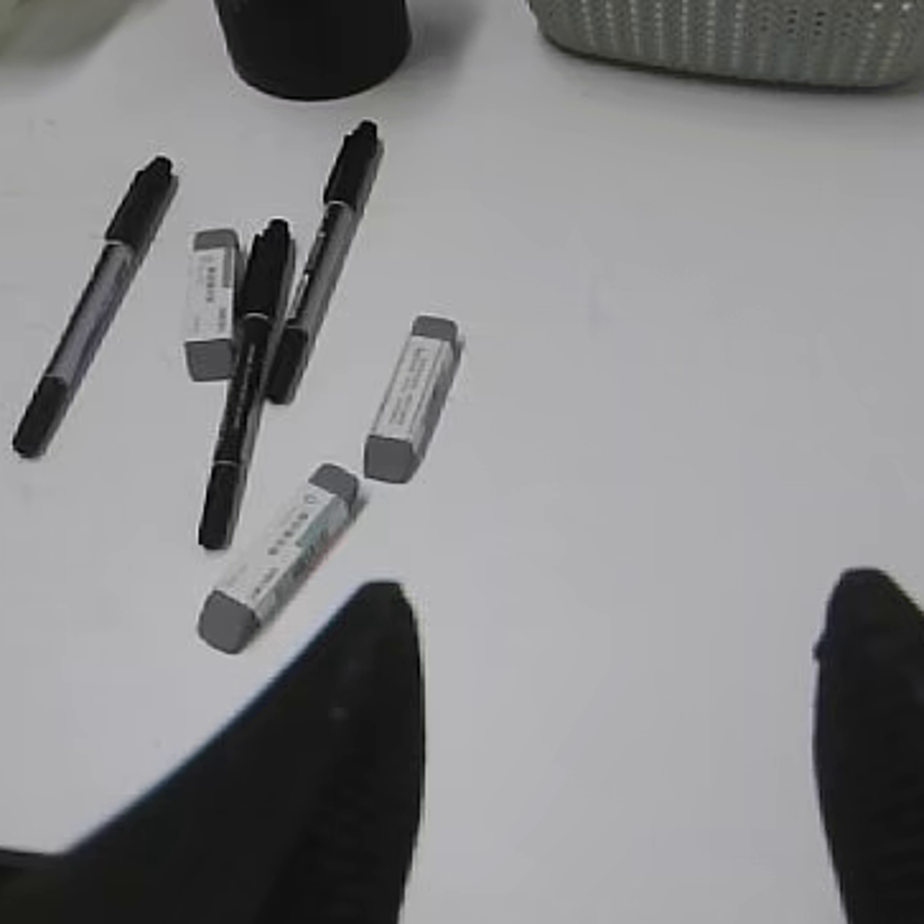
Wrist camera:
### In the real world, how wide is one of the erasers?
19 millimeters

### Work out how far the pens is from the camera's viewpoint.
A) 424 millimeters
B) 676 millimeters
A

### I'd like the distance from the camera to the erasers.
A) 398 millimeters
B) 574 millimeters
A

